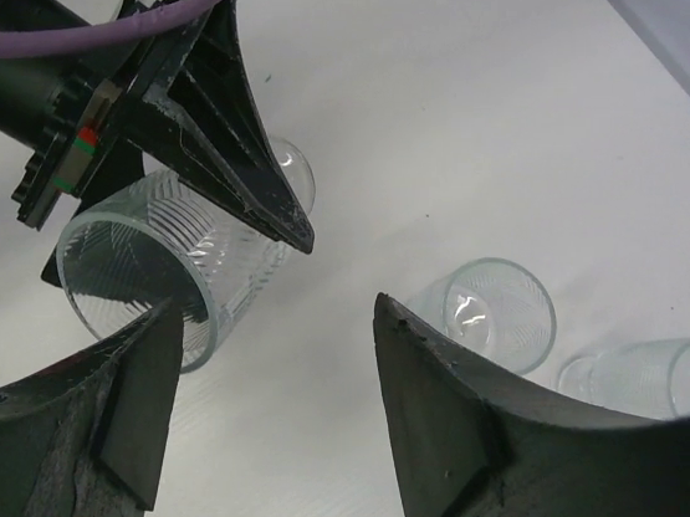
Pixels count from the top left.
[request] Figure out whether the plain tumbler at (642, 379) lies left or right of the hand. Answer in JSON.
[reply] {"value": "right"}
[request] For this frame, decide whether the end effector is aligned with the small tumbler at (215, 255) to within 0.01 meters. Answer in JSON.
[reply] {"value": false}
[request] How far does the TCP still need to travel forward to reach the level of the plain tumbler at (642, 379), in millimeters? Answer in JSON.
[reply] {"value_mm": 40}
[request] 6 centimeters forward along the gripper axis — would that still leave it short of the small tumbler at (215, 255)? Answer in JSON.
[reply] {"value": false}
